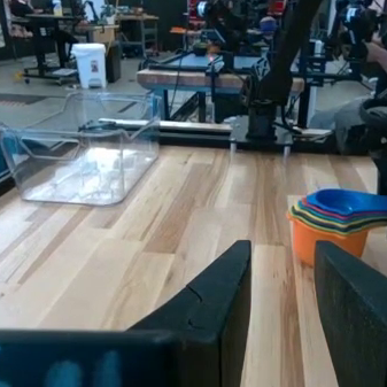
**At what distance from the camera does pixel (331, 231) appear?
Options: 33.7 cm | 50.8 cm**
33.7 cm

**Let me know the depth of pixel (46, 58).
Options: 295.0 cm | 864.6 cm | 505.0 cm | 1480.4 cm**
505.0 cm

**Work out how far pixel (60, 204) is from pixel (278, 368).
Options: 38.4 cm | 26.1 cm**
38.4 cm

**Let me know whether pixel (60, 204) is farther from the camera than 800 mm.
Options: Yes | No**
No

